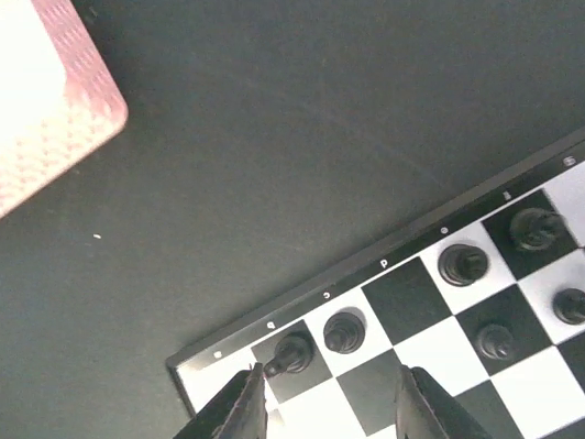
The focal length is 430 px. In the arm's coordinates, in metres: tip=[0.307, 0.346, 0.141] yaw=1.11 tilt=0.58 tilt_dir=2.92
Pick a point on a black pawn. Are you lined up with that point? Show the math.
Black pawn: pixel (462, 264)
Going straight down, the gripper lands at: (364, 338)
Gap right in the image: about 0.044 m
Gap up in the image: about 0.033 m
Image right, in the arm's axes = (cos(yaw), sin(yaw)) = (cos(1.11), sin(1.11)) = (0.445, 0.896)
Image up, in the arm's axes = (-sin(yaw), cos(yaw)) = (-0.896, 0.445)
Move = gap right * image right + gap up * image up = 0.044 * (0.445, 0.896) + 0.033 * (-0.896, 0.445) = (-0.010, 0.054) m
Target = tip + move = (0.307, 0.346) + (-0.010, 0.054) = (0.297, 0.400) m
Distance to move = sqrt((-0.010)^2 + 0.054^2) = 0.055 m
Lined up (within 0.02 m)? 0.055 >= 0.02, so no
